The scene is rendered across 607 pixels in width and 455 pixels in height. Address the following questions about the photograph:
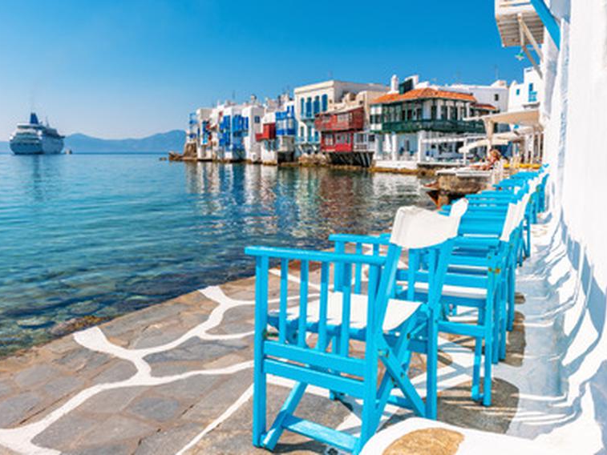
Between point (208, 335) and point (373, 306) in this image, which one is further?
point (208, 335)

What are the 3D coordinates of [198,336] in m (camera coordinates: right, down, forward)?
(-0.96, 0.99, 4.37)

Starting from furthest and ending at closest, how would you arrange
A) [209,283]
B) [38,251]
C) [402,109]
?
[402,109], [38,251], [209,283]

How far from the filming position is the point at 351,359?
2239 millimetres

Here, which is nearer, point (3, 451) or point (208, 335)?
point (3, 451)

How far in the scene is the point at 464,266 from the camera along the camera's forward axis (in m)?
3.92

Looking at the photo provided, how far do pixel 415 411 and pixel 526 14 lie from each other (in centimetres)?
1564

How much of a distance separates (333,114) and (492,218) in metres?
57.9

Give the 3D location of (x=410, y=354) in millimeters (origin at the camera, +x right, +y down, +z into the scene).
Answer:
(646, 772, 2969)

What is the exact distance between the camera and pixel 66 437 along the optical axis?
9.03ft

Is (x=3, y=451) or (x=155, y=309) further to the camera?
(x=155, y=309)

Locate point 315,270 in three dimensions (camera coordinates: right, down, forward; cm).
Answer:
(17, 61, 688)

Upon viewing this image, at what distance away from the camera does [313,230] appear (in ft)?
55.0

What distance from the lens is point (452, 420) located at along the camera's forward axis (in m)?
2.77

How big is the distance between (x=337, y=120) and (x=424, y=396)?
59349mm

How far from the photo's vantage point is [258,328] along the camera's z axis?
2.46 m

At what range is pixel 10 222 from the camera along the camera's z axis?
18.3m

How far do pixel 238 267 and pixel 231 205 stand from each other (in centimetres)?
1505

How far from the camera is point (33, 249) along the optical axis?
501 inches

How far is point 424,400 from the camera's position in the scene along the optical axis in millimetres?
2997

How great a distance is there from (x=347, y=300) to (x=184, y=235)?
45.3ft

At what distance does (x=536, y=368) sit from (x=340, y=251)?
1601 millimetres

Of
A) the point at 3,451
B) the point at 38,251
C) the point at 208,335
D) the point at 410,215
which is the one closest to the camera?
the point at 410,215
